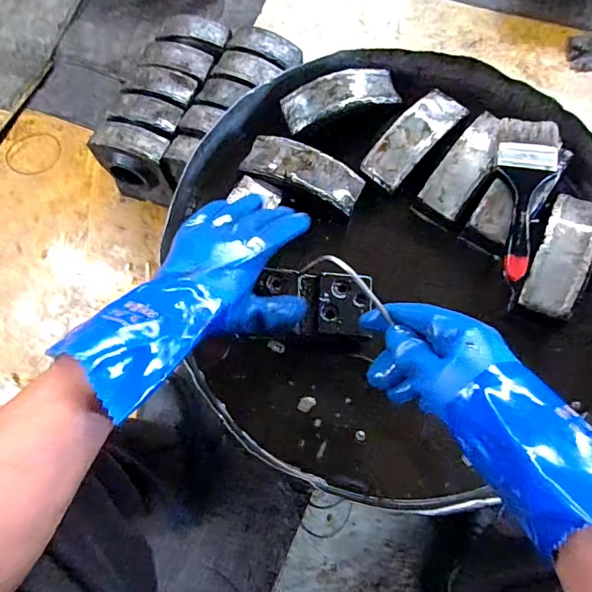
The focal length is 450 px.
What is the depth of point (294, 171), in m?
0.577
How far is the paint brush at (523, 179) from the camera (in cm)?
54.0
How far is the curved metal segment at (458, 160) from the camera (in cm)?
59.1
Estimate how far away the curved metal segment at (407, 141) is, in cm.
59.8
